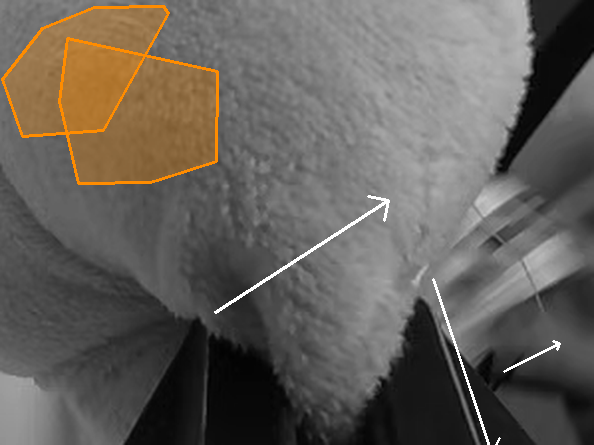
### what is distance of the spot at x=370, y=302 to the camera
The spot at x=370, y=302 sits about 0.06m away.

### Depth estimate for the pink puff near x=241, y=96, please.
0.06m, roughly.

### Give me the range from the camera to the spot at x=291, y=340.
Somewhere near 0.06m.

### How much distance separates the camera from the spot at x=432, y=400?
0.06m, roughly.

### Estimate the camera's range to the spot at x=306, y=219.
Estimated at 0.06m.

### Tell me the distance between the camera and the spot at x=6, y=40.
Around 0.08m.

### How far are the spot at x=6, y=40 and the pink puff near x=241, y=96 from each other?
approx 0.03m

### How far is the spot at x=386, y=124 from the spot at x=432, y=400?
0.02m or so.

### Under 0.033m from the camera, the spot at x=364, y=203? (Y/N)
N

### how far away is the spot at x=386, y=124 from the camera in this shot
Its depth is about 0.06m.

